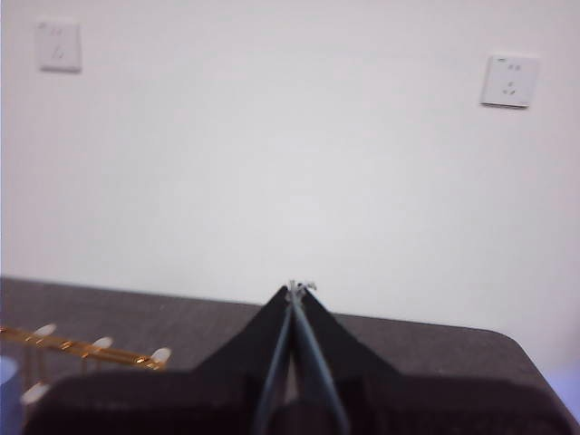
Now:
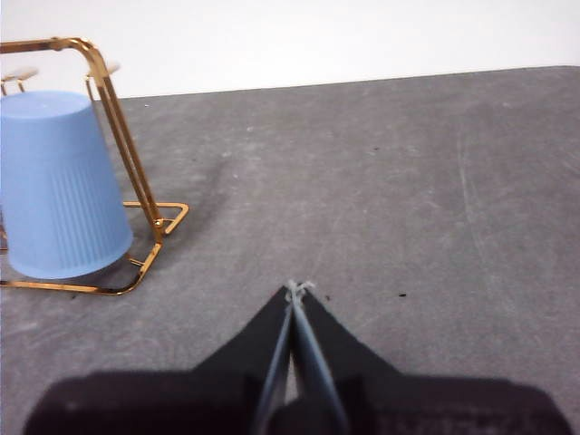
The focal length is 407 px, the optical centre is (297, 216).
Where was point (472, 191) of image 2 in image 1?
out of view
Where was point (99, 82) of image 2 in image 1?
hidden
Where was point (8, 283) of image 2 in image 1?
out of view
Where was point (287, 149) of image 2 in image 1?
hidden
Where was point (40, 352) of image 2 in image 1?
out of view
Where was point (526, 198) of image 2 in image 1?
out of view
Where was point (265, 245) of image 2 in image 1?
out of view
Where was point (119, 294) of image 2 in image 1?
out of view
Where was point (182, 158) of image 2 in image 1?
hidden
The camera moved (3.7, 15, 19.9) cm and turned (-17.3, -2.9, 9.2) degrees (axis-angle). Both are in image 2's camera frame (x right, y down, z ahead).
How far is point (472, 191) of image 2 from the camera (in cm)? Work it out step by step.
Match in image 1: out of view, so can't triangulate
Estimated depth ≈ 39.2 cm
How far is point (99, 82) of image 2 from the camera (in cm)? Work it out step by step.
Match in image 1: hidden, so can't triangulate
Estimated depth ≈ 28.7 cm
